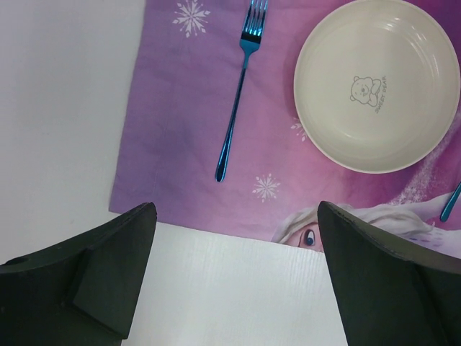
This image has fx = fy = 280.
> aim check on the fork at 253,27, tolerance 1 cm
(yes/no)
no
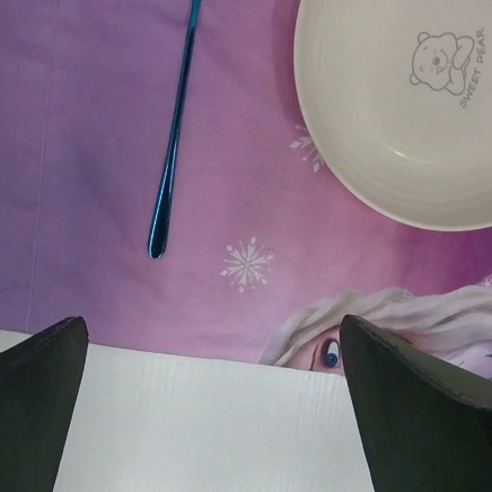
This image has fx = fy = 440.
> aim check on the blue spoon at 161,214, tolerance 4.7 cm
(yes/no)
no
